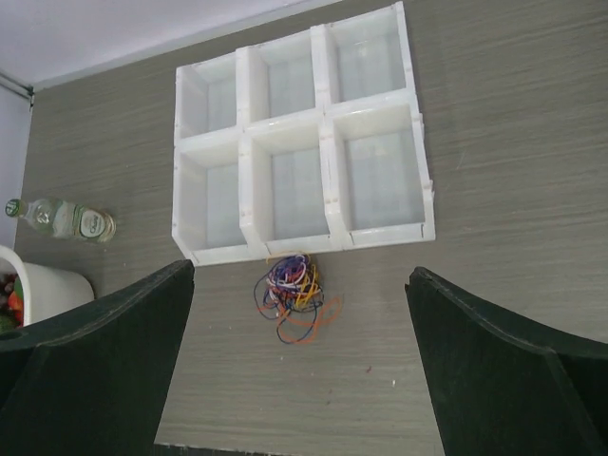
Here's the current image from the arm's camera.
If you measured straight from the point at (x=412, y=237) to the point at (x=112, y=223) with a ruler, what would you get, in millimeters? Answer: 526 mm.
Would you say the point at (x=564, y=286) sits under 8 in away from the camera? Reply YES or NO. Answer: NO.
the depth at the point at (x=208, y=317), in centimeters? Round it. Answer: 59 cm.
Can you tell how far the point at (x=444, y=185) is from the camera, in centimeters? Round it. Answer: 51 cm.
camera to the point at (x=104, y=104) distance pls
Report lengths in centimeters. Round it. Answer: 75 cm.
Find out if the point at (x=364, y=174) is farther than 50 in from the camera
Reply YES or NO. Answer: NO.
